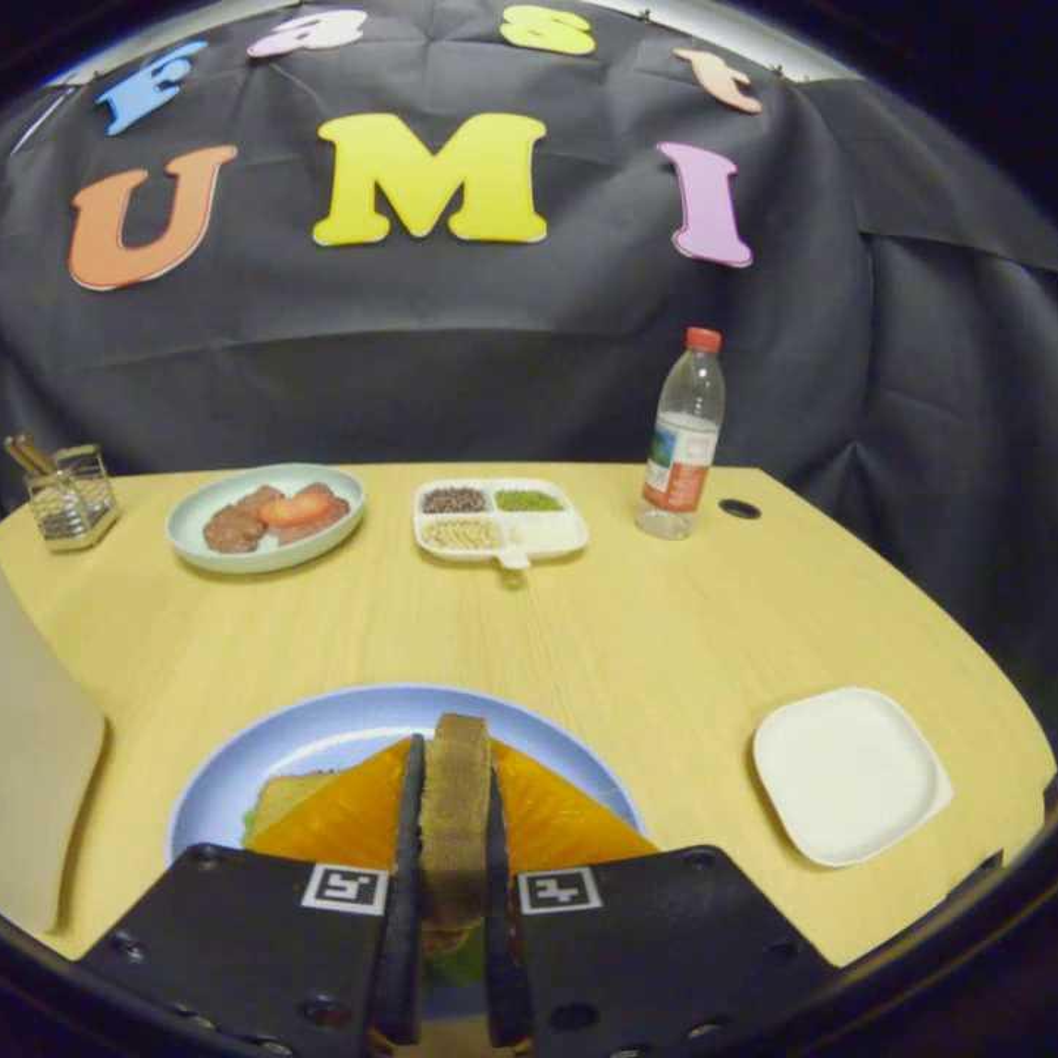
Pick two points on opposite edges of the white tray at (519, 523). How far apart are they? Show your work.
True size ≈ 16.4 cm
Edges: (413, 523), (585, 523)
Size in pixels = 585 - 413 = 172 px
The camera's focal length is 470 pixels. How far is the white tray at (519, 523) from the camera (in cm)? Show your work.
Depth = focal length · true size / size in pixels = 470 · 16.4 / 172 = 44.8 cm
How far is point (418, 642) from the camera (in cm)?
30.9
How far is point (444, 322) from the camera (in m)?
0.635
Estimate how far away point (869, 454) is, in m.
0.701
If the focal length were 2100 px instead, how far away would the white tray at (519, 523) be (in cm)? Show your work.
Depth = focal length · true size / size in pixels = 2100 · 16.4 / 172 = 200.2 cm
